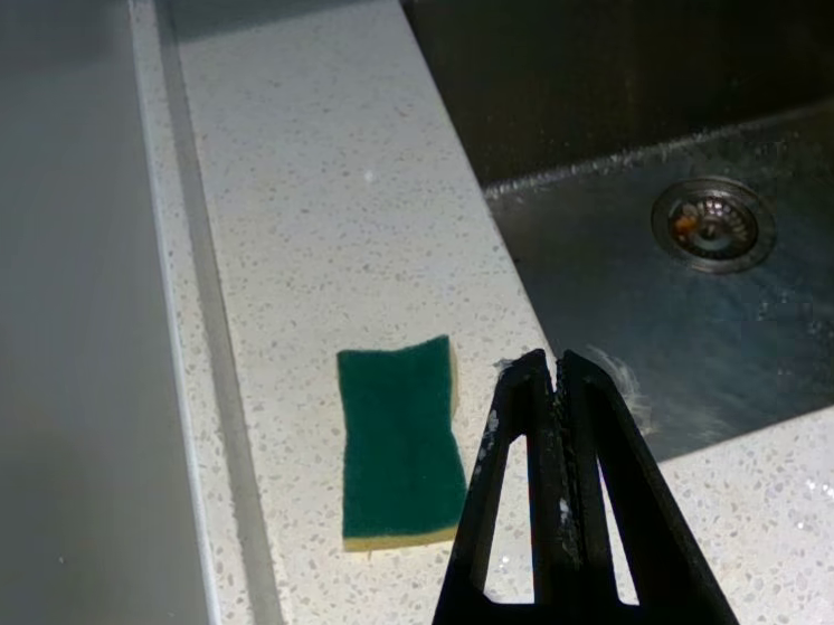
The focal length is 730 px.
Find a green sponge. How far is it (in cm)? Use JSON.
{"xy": [404, 477], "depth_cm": 32.9}
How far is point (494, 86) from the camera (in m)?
0.622
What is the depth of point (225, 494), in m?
0.290
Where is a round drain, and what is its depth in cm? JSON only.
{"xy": [711, 220], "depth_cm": 70.8}
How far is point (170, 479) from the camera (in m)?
0.268
